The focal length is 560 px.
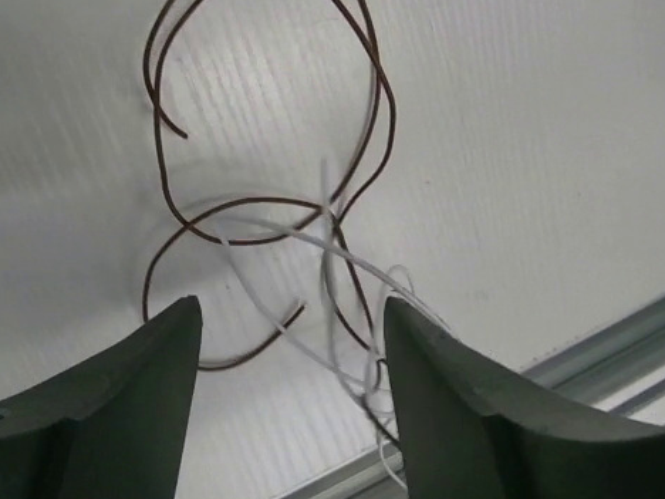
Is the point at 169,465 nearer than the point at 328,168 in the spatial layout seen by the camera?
Yes

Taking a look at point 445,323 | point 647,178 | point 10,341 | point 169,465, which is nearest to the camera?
point 169,465

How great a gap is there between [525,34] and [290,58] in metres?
0.098

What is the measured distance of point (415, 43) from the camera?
0.674 feet

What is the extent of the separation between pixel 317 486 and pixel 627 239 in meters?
0.185

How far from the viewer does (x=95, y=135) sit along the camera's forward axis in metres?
0.171

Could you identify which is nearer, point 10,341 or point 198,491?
point 10,341

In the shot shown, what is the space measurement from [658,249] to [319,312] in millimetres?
181

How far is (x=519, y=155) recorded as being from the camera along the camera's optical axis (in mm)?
236

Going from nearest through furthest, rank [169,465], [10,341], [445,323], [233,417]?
[169,465]
[10,341]
[233,417]
[445,323]

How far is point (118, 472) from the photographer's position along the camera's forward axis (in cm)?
8.2

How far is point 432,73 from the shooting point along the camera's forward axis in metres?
0.211

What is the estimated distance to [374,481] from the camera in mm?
253

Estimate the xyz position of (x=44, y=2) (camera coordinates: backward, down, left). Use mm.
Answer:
(-158, -74, 87)

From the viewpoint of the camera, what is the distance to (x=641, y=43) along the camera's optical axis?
0.247 metres

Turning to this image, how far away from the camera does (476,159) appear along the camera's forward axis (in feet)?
0.749

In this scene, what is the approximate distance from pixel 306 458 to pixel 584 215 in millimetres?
164

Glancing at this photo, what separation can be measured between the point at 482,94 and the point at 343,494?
7.08 inches

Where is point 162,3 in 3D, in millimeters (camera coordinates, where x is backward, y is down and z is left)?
(-170, -77, 54)

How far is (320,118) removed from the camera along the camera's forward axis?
0.651ft

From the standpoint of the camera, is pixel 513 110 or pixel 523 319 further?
pixel 523 319

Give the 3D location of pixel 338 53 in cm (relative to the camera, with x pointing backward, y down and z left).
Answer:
(-19.5, -6.9, -0.1)

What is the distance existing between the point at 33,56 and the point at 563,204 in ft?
0.709
